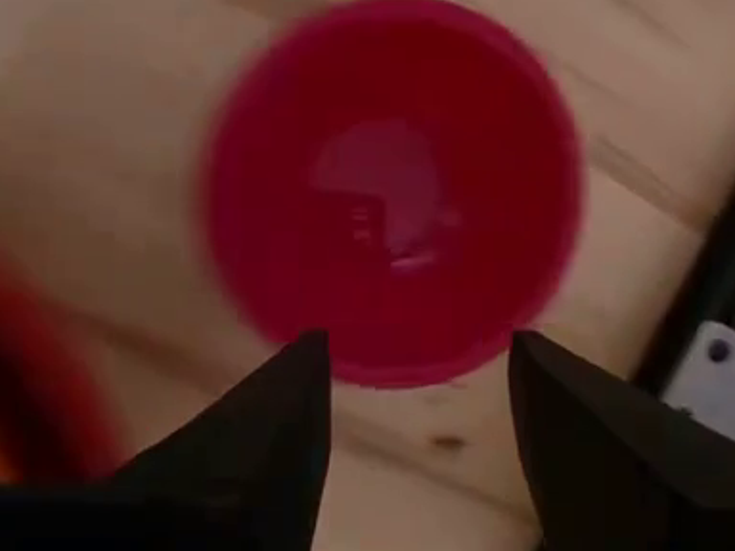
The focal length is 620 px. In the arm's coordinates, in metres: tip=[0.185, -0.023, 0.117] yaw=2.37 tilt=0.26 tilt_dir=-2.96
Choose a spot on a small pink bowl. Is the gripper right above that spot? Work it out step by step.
Small pink bowl: pixel (395, 192)
Where the gripper would land: (350, 255)
Offset right in the image: about 0.016 m
Offset up in the image: about 0.020 m
Image right, in the arm's axes = (cos(yaw), sin(yaw)) = (cos(2.37), sin(2.37)) = (-0.717, 0.697)
Image up, in the arm's axes = (-sin(yaw), cos(yaw)) = (-0.697, -0.717)
Move = offset right * image right + offset up * image up = 0.016 * (-0.717, 0.697) + 0.020 * (-0.697, -0.717) = (-0.025, -0.003) m
Target = tip + move = (0.185, -0.023) + (-0.025, -0.003) = (0.160, -0.026) m
Distance to move = sqrt((-0.025)^2 + (-0.003)^2) = 0.025 m
Lined up (within 0.02 m)? 0.025 >= 0.02, so no
